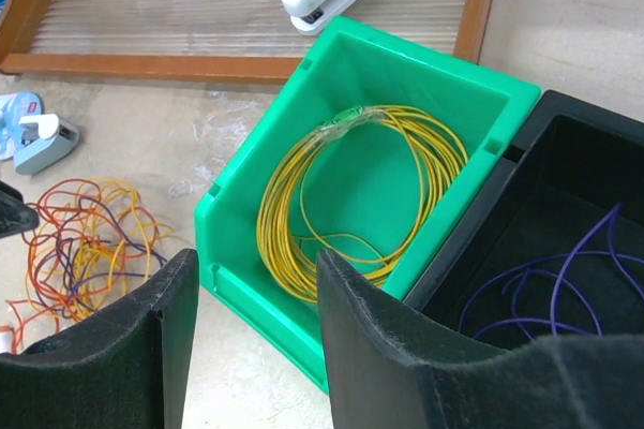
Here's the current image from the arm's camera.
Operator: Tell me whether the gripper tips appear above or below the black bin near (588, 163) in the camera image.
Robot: The gripper tips appear below the black bin near (588, 163) in the camera image.
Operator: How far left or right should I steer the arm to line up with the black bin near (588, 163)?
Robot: My estimate is 156 mm to the right.
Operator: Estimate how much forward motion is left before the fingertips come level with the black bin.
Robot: About 71 mm, forward only.
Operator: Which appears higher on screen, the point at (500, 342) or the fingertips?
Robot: The fingertips are higher in the camera image.
